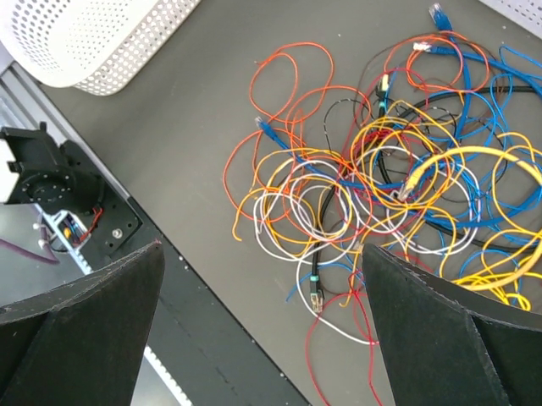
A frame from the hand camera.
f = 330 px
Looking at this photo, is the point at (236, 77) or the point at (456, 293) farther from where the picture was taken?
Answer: point at (236, 77)
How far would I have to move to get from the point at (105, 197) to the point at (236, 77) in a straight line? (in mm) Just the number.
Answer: 266
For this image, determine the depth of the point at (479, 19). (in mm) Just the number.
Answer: 423
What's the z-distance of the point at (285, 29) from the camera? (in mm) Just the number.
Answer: 483
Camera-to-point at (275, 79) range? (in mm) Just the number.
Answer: 474
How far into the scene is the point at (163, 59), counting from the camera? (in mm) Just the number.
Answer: 523
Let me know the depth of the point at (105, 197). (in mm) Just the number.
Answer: 496
